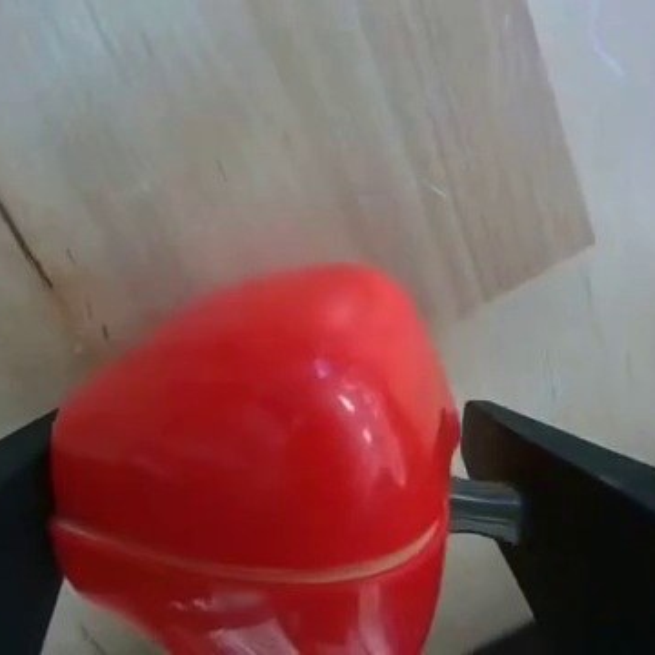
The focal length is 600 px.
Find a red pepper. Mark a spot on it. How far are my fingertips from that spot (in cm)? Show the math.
Where the fingertips would meet: at (298, 427), depth ≈ 10.9 cm
Red pepper: at (251, 455), depth ≈ 7.2 cm
Ahead = object depth - fingertip depth = 7.2 - 10.9 = -3.7 cm
Right of the fingertips ≈ -0.9 cm
Down from the fingertips ≈ -0.3 cm
Distance = √(ahead² + right² + down²) = √((-3.7)² + (-0.9)² + (-0.3)²) = 3.8 cm
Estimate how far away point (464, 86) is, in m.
0.10
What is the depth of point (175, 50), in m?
0.10
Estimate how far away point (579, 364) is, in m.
0.12
